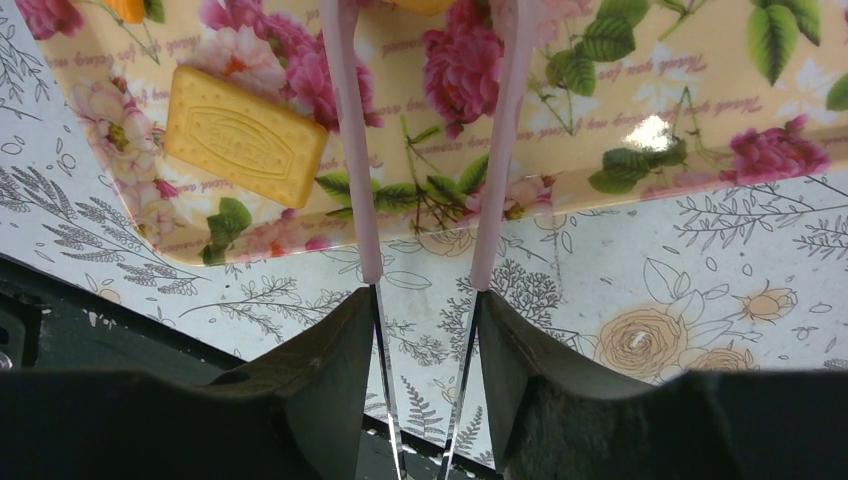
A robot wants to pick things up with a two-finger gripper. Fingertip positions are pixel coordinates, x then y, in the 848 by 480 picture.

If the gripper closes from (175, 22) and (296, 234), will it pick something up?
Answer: No

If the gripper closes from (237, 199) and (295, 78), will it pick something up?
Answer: Yes

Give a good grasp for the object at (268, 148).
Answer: [[234, 201], [268, 63]]

